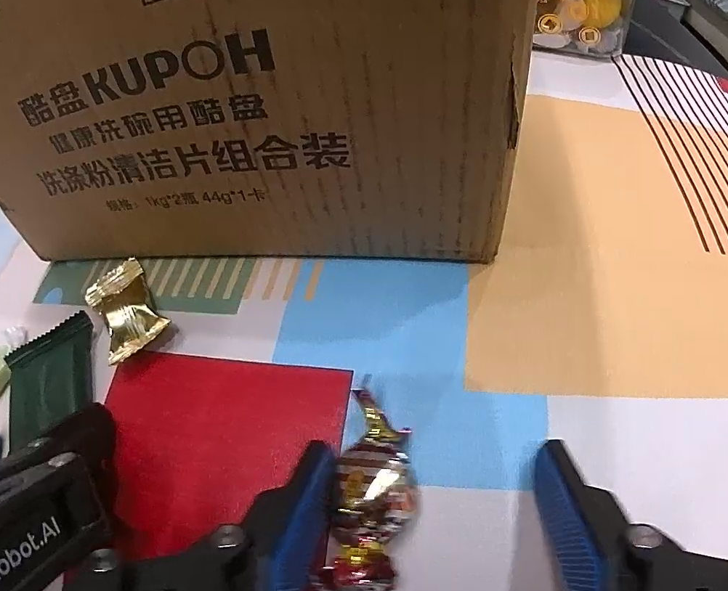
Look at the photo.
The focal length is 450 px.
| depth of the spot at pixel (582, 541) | 7.2 centimetres |
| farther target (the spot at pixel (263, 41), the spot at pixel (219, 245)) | the spot at pixel (219, 245) |
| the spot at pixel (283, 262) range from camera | 17.4 centimetres |
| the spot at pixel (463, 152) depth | 11.9 centimetres |
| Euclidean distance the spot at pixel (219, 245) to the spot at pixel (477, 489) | 13.0 centimetres |
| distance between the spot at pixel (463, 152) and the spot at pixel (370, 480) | 9.1 centimetres |
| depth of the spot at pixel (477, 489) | 11.5 centimetres |
